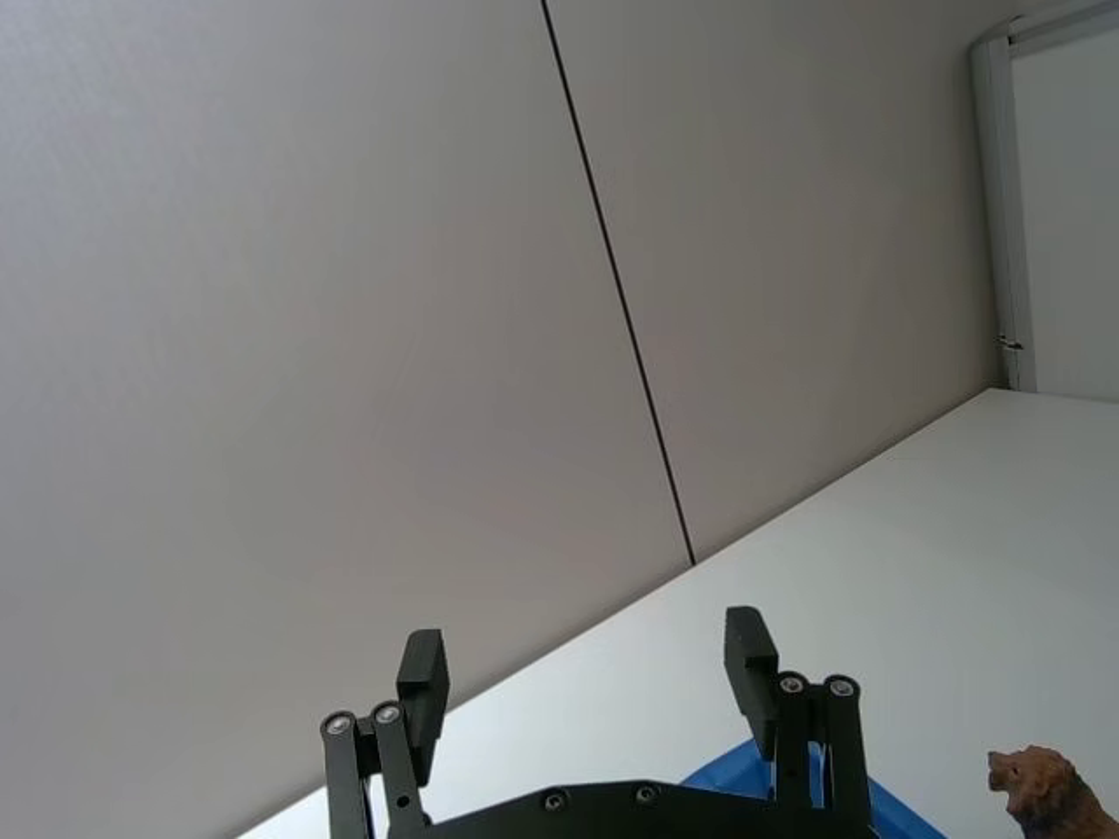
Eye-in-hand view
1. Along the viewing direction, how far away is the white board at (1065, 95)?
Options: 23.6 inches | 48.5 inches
23.6 inches
